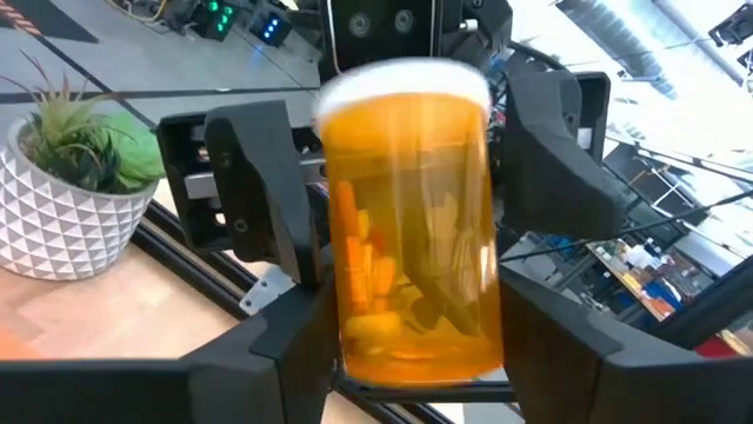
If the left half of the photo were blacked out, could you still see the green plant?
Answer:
no
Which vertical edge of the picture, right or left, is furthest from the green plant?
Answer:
right
